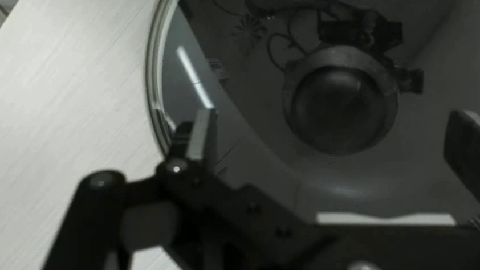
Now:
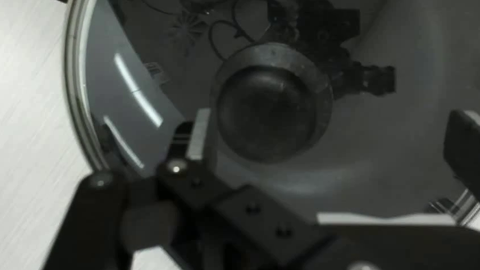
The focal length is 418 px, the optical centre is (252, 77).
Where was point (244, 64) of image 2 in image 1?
[322, 63]
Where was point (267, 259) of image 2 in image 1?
on the gripper
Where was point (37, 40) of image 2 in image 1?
[106, 28]
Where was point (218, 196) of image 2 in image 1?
on the gripper
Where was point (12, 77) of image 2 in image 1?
[78, 60]
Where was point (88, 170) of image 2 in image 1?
[138, 154]
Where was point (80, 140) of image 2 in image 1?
[151, 122]
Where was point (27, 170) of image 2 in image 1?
[81, 148]
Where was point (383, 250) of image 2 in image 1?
on the gripper
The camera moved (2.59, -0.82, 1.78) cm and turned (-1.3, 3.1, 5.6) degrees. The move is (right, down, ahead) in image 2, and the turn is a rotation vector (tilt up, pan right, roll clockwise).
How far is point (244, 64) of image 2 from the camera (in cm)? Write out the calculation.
In image 1: (322, 63)
Lens distortion: small
Corrected for the turn = (322, 63) rotated by (1.3, -3.1, -5.6) degrees = (297, 48)
Disparity in x = 297 - 244 = 53 px
Pixels from centre = 297 - 252 = 45 px
Depth = (focal length * move right - pixels from centre * move ahead) / disparity = (418 * 2.59 - 45 * 1.78) / 53 = (1082.62 - 80.1) / 53 = 1002.52 / 53 = 18.9 cm
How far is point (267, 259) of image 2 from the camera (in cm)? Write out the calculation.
In image 1: it moves with the camera, so can't triangulate
Estimated depth ≈ 8.1 cm
